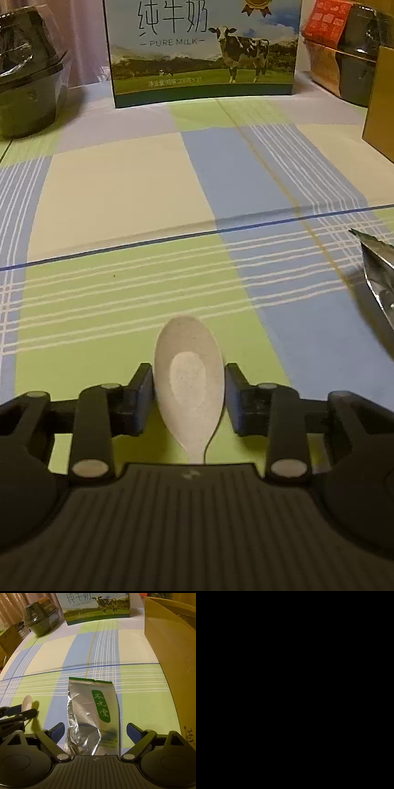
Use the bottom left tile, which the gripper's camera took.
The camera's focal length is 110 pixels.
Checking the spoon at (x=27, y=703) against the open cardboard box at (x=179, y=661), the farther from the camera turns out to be the spoon.
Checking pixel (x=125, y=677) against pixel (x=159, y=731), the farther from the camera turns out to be pixel (x=125, y=677).
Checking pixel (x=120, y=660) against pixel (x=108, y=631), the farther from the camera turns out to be pixel (x=108, y=631).
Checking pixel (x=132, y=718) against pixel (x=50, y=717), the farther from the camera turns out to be pixel (x=50, y=717).
